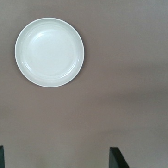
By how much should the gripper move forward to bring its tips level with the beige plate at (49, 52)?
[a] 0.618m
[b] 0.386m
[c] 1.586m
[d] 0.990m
[b]

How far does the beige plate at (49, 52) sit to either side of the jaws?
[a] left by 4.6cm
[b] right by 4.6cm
[a]

